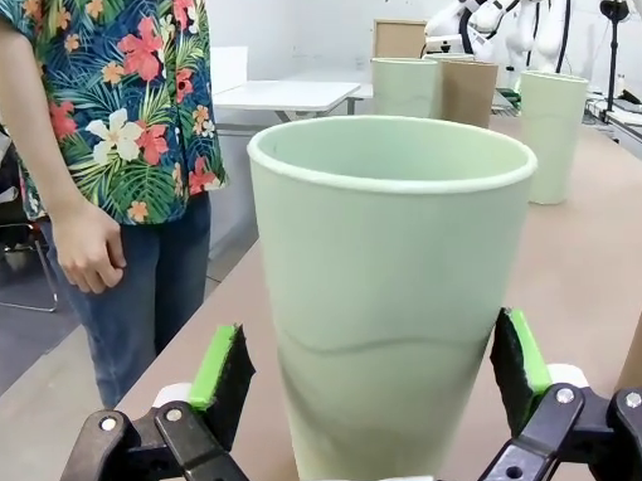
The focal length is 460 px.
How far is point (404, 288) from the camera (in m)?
0.099
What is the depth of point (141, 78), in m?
0.560
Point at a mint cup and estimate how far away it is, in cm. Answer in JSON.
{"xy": [388, 297], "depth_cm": 10.0}
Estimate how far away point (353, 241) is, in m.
0.096
